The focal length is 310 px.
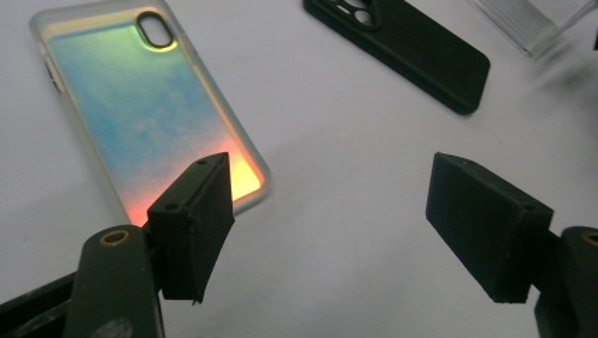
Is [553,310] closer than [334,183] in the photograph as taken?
Yes

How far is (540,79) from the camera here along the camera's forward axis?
0.976 feet

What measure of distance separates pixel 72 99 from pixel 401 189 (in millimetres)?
197

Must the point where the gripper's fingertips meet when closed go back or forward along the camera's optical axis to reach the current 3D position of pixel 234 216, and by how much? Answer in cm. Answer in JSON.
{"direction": "forward", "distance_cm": 4.9}

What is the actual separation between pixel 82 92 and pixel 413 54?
0.228 metres

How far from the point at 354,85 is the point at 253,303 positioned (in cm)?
16.0

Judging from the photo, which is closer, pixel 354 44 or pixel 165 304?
pixel 165 304

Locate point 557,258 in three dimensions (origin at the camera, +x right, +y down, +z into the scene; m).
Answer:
(0.055, 0.019, 0.065)

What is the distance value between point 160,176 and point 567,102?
0.366 m

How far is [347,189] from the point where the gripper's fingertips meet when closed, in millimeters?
78

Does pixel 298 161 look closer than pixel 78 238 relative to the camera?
No

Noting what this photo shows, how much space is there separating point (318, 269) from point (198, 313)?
62 millimetres

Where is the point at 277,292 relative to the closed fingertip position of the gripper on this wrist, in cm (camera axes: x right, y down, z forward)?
(-2.1, 5.9, 4.0)

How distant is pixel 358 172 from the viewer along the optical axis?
7.62 inches

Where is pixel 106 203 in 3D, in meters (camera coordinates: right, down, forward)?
(-0.092, 0.016, 0.146)

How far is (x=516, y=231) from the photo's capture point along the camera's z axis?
0.228 ft

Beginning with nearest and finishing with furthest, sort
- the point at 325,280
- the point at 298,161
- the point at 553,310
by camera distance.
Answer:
the point at 553,310 → the point at 325,280 → the point at 298,161

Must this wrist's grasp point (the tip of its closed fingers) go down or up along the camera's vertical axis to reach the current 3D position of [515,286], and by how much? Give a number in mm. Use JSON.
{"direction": "down", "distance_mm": 27}

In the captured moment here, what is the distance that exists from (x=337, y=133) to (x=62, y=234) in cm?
15.6

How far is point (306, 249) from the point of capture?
0.539 feet

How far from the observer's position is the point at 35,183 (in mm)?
141

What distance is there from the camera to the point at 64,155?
0.489 ft

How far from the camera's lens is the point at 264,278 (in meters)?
0.152

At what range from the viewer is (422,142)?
21.9 centimetres

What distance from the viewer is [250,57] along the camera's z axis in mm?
207

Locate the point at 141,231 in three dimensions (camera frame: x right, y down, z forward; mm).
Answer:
(-37, 15, 71)

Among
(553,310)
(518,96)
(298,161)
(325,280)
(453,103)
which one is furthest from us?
(518,96)
